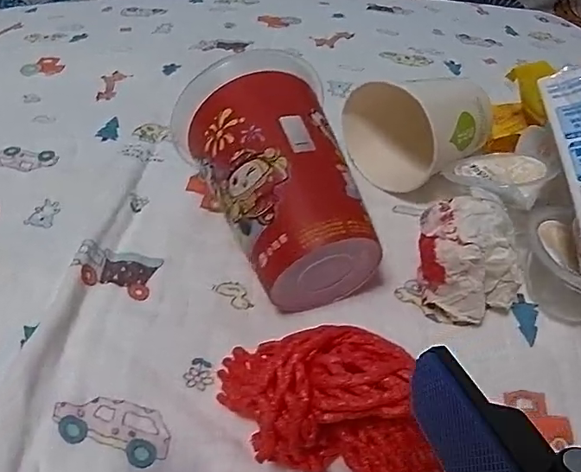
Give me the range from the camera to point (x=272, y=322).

25.2 centimeters

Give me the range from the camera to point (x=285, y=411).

17.7 centimeters

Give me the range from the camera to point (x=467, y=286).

23.9 centimeters

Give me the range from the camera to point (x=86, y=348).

23.2 centimeters

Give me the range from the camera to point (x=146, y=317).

24.8 centimeters

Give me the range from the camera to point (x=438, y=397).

10.7 centimeters

